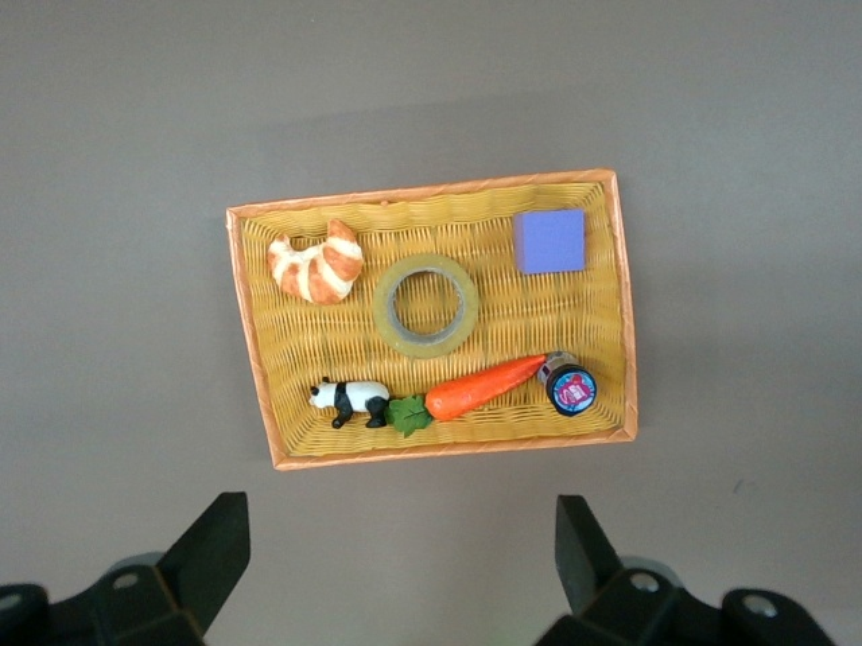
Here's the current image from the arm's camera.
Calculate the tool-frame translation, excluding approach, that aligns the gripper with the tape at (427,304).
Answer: 0.1 centimeters to the right, 5.1 centimeters up.
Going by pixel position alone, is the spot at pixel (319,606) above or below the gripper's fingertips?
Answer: Below.
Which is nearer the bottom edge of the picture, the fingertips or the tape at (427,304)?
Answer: The fingertips.
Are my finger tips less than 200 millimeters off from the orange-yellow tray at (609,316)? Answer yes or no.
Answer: No.
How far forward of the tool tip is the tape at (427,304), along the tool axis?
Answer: 43.9 centimeters.
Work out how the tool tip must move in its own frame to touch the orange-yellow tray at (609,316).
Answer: 19.3 centimeters to the right, 4.1 centimeters up, 39.1 centimeters forward.
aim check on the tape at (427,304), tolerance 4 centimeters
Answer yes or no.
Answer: No.
